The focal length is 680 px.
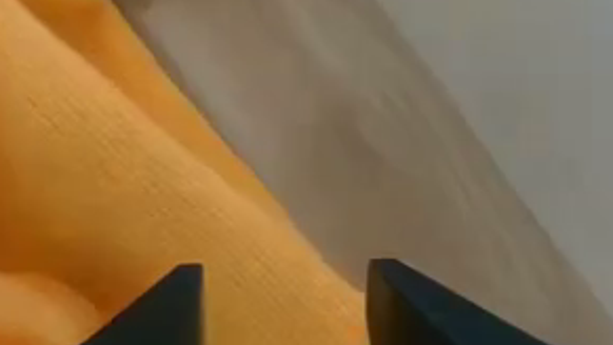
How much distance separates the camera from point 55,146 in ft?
0.373

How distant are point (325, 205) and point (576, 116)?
54 millimetres

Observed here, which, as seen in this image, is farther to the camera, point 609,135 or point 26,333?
point 609,135

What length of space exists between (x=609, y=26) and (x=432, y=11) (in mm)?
35

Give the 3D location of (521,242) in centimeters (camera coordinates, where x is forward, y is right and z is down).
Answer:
(14.7, 4.3, 1.5)

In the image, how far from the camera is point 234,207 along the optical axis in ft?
0.407

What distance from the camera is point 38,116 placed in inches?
4.43

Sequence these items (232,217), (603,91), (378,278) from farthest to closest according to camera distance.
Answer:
(603,91) → (232,217) → (378,278)

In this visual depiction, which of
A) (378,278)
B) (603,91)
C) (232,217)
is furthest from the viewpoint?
(603,91)

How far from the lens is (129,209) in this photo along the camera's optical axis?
11.8 centimetres

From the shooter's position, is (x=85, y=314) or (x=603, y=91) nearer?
(x=85, y=314)

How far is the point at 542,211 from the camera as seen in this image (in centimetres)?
14.7

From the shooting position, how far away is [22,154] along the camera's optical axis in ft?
0.377

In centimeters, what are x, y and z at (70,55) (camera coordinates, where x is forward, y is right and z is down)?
(11.5, -4.1, -2.0)

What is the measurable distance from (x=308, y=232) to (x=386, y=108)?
0.102ft

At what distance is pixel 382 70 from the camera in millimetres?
148

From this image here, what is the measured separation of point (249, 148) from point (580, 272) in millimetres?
73

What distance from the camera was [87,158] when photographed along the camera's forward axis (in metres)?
0.115

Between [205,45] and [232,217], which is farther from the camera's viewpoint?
[205,45]

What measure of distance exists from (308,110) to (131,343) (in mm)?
84

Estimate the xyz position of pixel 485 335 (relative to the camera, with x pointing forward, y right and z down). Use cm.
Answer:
(8.0, 2.0, 1.8)

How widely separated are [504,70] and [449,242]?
0.123 ft

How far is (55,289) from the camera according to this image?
4.81 inches
